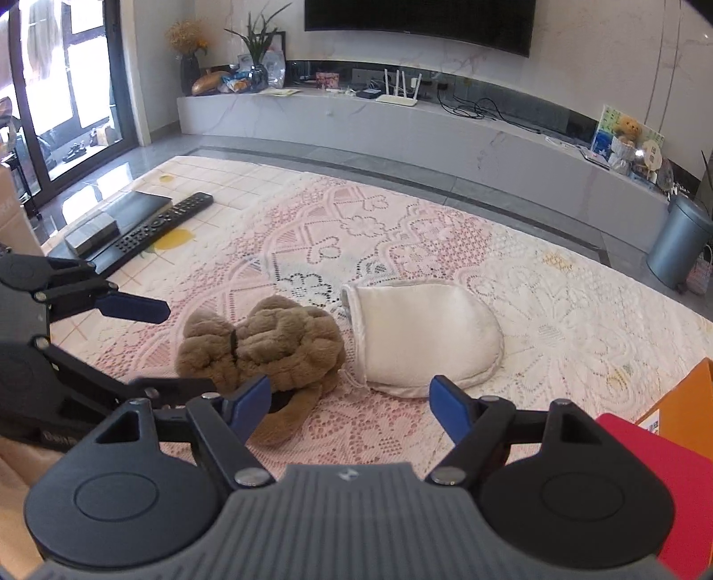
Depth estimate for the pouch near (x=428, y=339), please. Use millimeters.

287 millimeters

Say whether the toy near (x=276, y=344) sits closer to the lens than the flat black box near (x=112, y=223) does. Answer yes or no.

yes

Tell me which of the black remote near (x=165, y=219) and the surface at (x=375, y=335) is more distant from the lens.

the black remote near (x=165, y=219)

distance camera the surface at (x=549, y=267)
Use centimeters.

38.4 centimeters

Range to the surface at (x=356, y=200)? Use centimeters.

47.5 centimeters

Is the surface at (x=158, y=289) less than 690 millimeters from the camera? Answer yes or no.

yes

